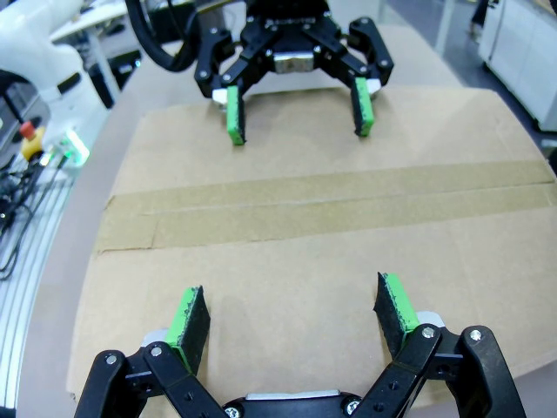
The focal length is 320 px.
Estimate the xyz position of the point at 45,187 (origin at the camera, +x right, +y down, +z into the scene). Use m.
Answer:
(-0.516, -0.062, 0.561)

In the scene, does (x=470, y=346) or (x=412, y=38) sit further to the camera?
(x=412, y=38)

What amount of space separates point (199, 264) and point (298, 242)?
56mm

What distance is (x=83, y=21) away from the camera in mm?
1160

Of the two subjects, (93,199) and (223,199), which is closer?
(223,199)

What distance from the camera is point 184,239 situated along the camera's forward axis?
181 millimetres

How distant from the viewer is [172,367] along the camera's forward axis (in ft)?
0.274

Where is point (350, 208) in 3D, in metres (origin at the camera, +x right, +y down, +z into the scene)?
(0.042, -0.004, 0.182)

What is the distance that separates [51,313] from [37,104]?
295.7 cm

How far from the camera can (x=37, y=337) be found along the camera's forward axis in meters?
0.249

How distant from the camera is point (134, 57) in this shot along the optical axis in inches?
63.93

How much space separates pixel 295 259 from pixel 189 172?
0.100 meters

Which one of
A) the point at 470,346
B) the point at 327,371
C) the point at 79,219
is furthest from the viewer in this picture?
the point at 79,219

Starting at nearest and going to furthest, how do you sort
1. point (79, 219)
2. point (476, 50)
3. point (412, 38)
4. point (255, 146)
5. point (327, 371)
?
point (327, 371) → point (255, 146) → point (79, 219) → point (412, 38) → point (476, 50)

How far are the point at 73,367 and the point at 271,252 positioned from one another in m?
0.130

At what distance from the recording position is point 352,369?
12.8 centimetres

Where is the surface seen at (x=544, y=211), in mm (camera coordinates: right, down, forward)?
(179, -3, 159)

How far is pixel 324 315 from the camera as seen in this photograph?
14.6 centimetres

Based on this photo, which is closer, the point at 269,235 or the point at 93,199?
the point at 269,235

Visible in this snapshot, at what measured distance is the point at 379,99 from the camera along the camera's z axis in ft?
0.790

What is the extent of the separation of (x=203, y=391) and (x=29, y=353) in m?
0.316

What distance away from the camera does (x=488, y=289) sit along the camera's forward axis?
132mm

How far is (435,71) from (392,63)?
0.331 meters
